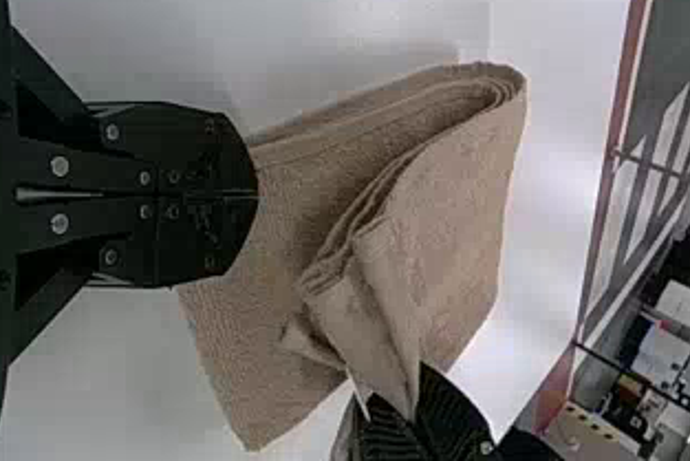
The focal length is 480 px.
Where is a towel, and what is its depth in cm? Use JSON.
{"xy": [353, 294], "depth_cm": 20.2}
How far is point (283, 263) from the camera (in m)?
0.226
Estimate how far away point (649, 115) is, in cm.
368.2
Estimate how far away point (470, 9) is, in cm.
28.1
